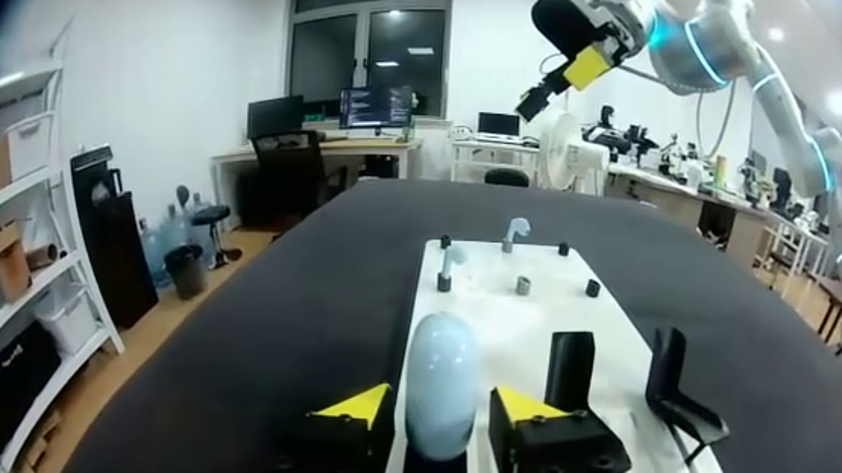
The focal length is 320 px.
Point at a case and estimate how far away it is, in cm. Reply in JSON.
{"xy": [440, 379], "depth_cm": 9.3}
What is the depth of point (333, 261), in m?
0.292
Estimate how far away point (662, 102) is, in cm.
206.7
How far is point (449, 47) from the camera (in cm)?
223.3
